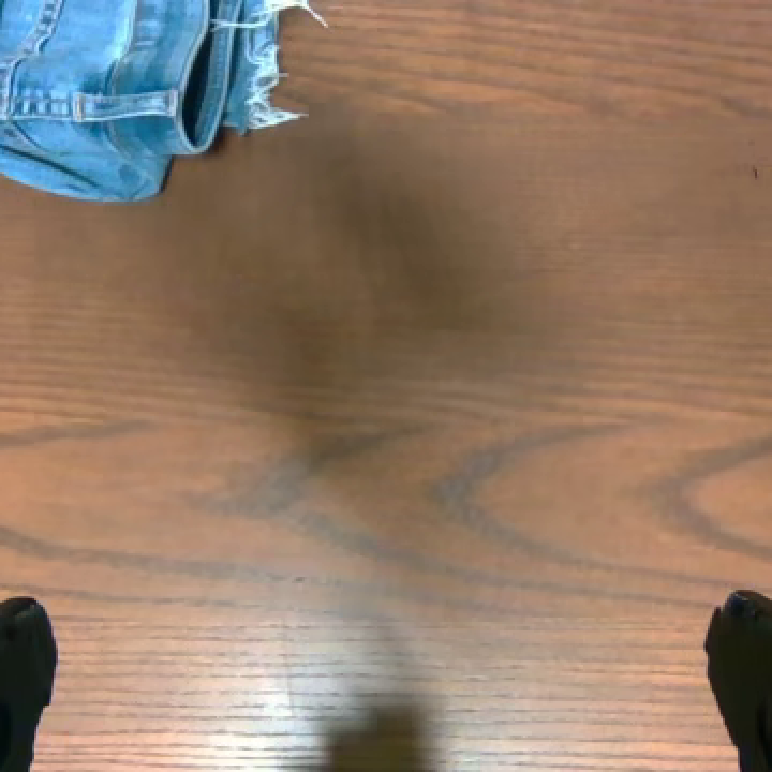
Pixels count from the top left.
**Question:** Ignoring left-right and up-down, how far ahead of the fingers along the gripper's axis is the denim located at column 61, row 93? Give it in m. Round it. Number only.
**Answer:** 0.28

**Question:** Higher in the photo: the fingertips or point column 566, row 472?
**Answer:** point column 566, row 472

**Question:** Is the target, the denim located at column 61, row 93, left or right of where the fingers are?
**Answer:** left

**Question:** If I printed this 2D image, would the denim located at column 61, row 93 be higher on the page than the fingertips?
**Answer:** yes

